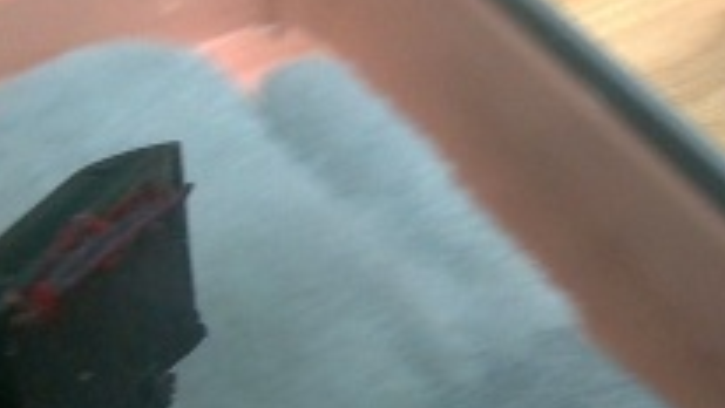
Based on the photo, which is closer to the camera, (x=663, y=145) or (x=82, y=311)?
(x=82, y=311)

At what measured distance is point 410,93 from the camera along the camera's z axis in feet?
0.865

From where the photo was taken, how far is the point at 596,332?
0.229 metres

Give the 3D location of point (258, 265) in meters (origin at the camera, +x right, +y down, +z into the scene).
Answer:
(-0.025, 0.015, 0.194)

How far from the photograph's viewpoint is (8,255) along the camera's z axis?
7.6 cm

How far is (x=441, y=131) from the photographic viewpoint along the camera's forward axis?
25.7 centimetres

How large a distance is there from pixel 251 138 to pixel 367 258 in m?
0.053

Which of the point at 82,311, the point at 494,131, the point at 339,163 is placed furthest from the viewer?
the point at 494,131

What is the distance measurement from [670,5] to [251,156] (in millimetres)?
223

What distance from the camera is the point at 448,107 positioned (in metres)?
0.248

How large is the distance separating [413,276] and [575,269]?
6.4cm

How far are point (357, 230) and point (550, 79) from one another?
0.066m

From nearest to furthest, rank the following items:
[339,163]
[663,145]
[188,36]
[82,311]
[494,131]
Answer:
1. [82,311]
2. [663,145]
3. [339,163]
4. [494,131]
5. [188,36]

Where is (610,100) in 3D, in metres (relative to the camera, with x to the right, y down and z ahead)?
(0.064, -0.027, 0.191)

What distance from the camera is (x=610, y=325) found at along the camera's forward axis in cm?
22.2

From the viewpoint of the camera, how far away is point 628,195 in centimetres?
19.6

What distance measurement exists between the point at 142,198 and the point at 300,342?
3.84 inches

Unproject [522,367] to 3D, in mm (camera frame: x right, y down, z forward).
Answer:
(35, 35, 166)

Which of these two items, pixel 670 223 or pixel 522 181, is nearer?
pixel 670 223

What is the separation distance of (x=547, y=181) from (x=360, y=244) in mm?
63

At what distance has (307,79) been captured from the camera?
0.757 feet

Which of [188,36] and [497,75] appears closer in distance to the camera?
[497,75]

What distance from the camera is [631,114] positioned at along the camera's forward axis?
187mm
